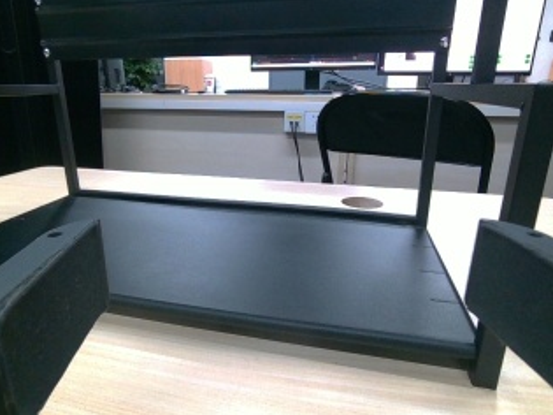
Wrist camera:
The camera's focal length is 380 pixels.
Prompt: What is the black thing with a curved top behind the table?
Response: It is the backrest of a chair.

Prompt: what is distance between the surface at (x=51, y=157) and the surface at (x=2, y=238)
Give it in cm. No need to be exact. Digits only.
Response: 134

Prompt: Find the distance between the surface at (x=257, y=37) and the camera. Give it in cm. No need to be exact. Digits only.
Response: 31

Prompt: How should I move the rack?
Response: Hold it firmly by its frame and keep it level as you lift it.

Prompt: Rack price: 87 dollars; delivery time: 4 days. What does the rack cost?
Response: The rack costs 87 dollars.

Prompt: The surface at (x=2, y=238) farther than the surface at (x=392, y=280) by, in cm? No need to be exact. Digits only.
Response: 4

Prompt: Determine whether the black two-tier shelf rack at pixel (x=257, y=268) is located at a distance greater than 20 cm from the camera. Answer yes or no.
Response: yes

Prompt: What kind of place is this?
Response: It looks like an office or lab, with a light wood-look table in front.

